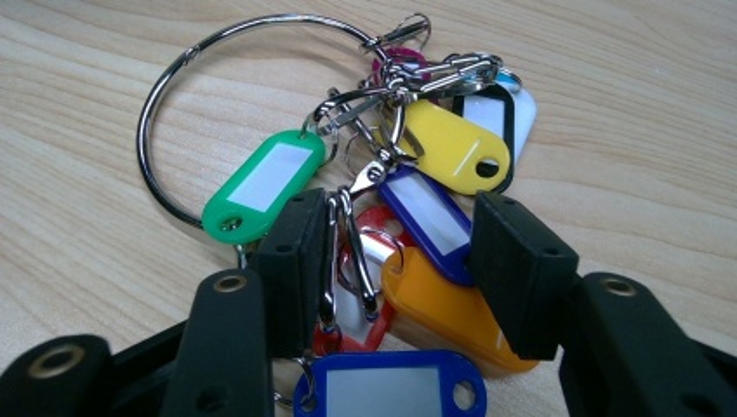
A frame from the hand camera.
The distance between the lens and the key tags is four inches.
